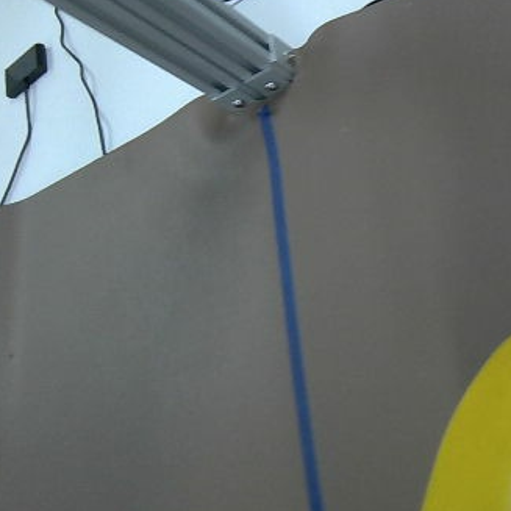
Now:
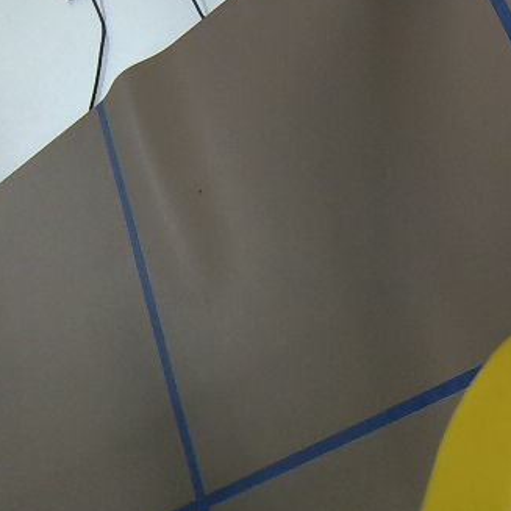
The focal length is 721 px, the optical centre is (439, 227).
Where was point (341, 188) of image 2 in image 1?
[113, 397]
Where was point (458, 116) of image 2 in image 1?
[220, 361]
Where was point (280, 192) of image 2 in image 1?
[67, 382]
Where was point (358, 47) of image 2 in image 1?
[164, 256]
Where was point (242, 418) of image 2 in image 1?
out of view
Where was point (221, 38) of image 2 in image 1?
[66, 204]
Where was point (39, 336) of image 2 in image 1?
out of view
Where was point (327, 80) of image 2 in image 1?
[132, 280]
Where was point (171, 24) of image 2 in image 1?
[79, 149]
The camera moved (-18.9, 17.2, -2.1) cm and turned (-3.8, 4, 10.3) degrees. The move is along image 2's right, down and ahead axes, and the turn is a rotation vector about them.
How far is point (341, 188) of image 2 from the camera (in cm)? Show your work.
In image 1: (113, 397)
Lens distortion: small
Corrected for the turn = (113, 397) rotated by (3.8, -4, -10.3) degrees = (89, 413)
Disparity in x = 89 - 341 = -252 px
Pixels from centre = 89 - 439 = -350 px
Depth = (focal length × move right - pixels from centre × move ahead) / disparity = (721 × (-18.9) - (-350) × (-2.1)) / (-252) = (-13626.9 - 735) / (-252) = -14361.9 / (-252) = 57.0 cm
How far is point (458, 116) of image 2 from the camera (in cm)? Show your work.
In image 1: (220, 361)
Lens distortion: small
Corrected for the turn = (220, 361) rotated by (3.8, -4, -10.3) degrees = (191, 357)
Disparity in x = 191 - 458 = -267 px
Pixels from centre = 191 - 439 = -248 px
Depth = (focal length × move right - pixels from centre × move ahead) / disparity = (721 × (-18.9) - (-248) × (-2.1)) / (-267) = (-13626.9 - 520.8) / (-267) = -14147.7 / (-267) = 53.0 cm
